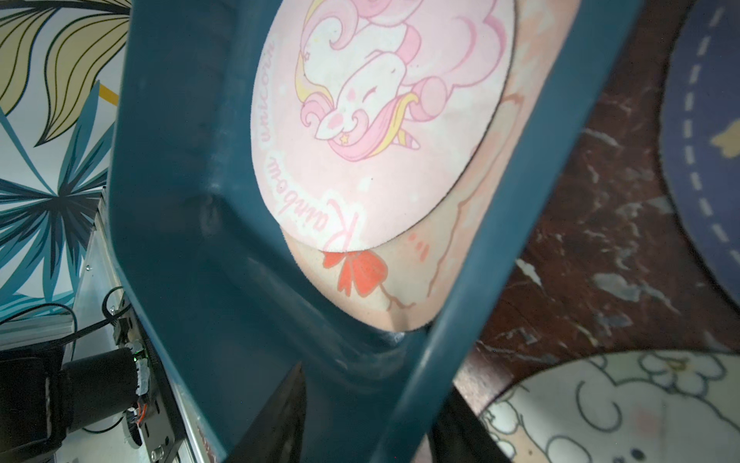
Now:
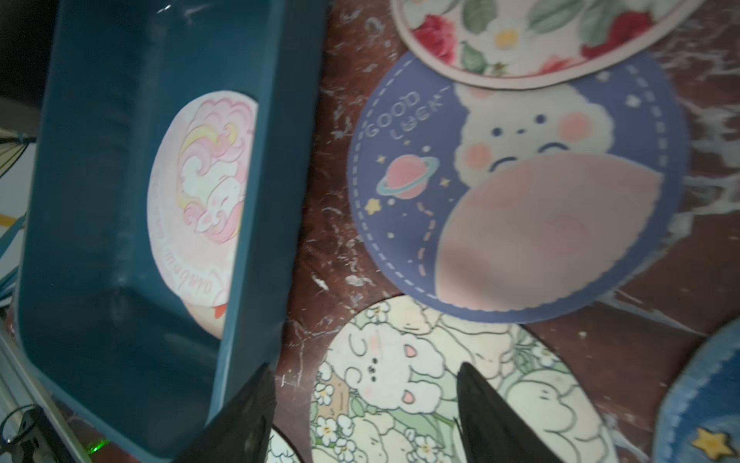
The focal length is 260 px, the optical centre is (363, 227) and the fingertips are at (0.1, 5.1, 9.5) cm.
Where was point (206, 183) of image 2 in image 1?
[343, 63]
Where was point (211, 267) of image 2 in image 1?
[330, 194]
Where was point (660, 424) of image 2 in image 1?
out of view
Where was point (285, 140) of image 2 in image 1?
out of view
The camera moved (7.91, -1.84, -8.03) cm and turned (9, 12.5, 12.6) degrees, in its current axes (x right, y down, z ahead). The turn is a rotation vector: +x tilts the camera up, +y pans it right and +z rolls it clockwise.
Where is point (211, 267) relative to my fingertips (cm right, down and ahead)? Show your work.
Same point in image 1: (330, 194)
Lens distortion: small
With the camera's turn undone = (330, 194) rotated by (-9, -12.5, -12.6) degrees = (268, 249)
Parallax in x = 268 - 211 = 57 px
Pixels from centre = 268 - 363 = -95 px
Depth = (focal length * move right - pixels from centre * move ahead) / parallax = (260 * 7.91 - (-95) * (-8.03)) / 57 = (2056.6 - 762.85) / 57 = 1293.75 / 57 = 22.7 cm
Right of the camera: about -13.2 cm
Down from the camera: about 3.3 cm
Offset = (right, down, depth) - fingertips = (-13.2, 3.3, 22.7) - (0.1, 5.1, 9.5) = (-13.3, -1.8, 13.2) cm
Would closing now pinch that exact spot? no
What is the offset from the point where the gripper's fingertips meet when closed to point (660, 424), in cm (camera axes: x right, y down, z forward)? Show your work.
Same point in image 1: out of view, so can't triangulate
Depth: about 12.4 cm
Right of the camera: about 14.2 cm
Down from the camera: about 8.7 cm
Offset = (right, down, depth) - fingertips = (14.2, 8.7, 12.4) - (0.1, 5.1, 9.5) = (14.1, 3.6, 2.9) cm
Would closing now pinch that exact spot? no
